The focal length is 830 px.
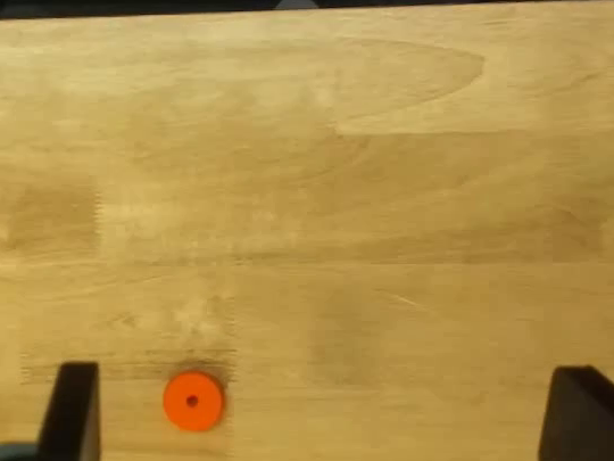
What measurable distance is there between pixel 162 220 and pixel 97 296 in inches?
2.44

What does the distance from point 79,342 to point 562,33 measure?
0.333 meters

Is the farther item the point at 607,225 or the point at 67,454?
the point at 607,225

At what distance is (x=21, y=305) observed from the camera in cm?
49.6

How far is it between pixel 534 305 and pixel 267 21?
23.0 cm

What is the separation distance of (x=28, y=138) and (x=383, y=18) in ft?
0.719

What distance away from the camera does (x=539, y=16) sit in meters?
0.512

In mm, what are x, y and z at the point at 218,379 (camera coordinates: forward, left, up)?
(509, 54, -92)

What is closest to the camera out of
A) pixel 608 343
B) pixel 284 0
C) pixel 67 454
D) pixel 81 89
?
pixel 67 454

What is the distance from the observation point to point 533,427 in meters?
0.526

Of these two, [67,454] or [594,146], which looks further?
[594,146]

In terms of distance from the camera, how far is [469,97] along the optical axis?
51.1 centimetres

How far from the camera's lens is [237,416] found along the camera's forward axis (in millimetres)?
511

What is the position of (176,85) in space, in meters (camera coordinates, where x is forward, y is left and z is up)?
(0.496, 0.078, 0.086)

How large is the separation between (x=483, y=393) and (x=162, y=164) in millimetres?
238

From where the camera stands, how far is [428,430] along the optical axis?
20.53 inches

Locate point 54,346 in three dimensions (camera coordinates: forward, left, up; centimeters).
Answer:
(49.9, 15.7, -7.2)

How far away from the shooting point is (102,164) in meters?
0.495

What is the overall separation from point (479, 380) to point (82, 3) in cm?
95.1

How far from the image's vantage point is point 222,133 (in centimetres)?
50.0

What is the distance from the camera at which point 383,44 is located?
50.5 centimetres

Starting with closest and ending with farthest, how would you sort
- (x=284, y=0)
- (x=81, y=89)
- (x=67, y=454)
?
(x=67, y=454) < (x=81, y=89) < (x=284, y=0)

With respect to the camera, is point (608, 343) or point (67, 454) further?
point (608, 343)
